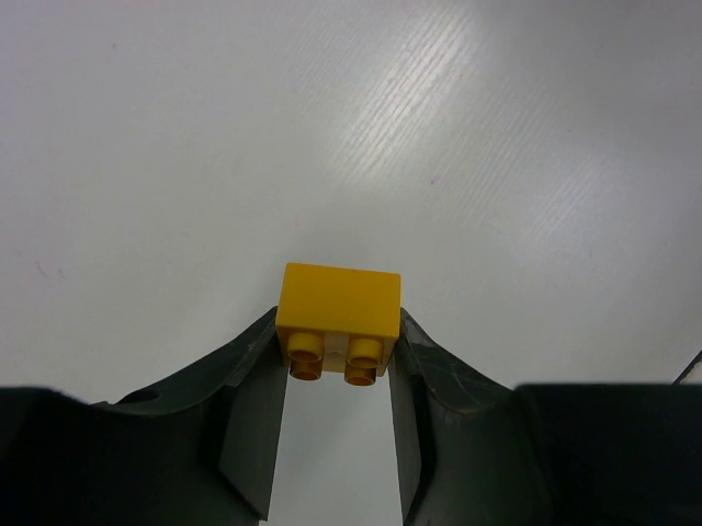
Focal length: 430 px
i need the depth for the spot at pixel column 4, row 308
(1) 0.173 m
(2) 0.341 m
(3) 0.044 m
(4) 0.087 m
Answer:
2
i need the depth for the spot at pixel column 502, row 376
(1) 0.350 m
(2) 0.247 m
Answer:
1
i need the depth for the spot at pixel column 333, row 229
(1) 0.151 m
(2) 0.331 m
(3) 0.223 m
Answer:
2
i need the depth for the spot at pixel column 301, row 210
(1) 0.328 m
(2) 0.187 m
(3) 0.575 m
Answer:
1
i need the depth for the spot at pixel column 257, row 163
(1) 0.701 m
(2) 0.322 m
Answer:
2
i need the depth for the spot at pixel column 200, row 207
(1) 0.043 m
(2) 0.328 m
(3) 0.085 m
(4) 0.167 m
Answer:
2
